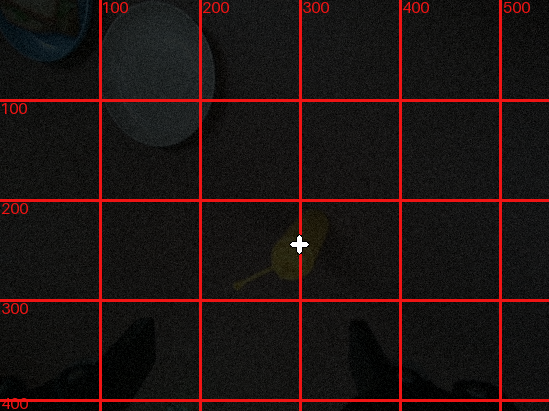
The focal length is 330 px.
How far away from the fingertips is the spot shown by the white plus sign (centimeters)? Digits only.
19.1
